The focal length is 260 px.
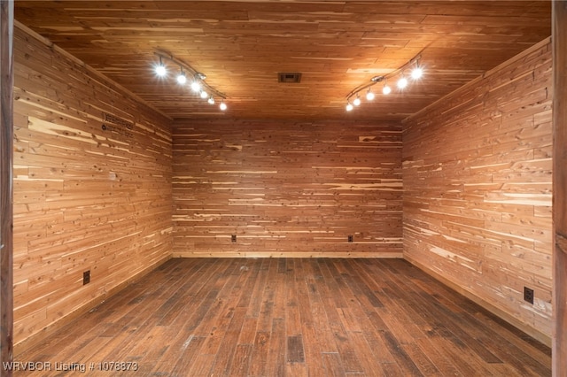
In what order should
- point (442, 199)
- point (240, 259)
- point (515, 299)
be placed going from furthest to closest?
point (240, 259) > point (442, 199) > point (515, 299)

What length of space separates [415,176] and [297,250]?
267 cm

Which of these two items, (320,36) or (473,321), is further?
(473,321)

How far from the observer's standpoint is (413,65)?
2.80 meters

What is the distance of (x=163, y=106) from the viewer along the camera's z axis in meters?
4.36

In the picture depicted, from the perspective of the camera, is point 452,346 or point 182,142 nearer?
point 452,346

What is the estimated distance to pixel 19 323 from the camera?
7.04ft

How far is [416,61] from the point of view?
2.66 metres

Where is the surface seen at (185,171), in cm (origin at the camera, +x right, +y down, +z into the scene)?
(-200, -35, 524)

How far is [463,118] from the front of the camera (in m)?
3.45

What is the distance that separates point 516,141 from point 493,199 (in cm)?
69

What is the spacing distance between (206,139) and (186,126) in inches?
19.1

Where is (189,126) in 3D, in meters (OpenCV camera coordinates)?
(-1.92, -1.27, 5.22)

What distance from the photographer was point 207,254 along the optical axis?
17.0ft

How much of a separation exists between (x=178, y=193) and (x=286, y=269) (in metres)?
2.67

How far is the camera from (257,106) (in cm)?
434

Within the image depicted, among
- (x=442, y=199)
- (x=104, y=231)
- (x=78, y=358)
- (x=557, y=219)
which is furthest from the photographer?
(x=442, y=199)

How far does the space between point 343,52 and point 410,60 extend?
0.75 metres

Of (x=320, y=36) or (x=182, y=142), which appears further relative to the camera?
(x=182, y=142)

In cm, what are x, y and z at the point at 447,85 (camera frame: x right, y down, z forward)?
(217, -136, 339)

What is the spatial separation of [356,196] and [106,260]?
4311 mm

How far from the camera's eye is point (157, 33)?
2.25m

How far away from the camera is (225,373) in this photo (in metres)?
1.95
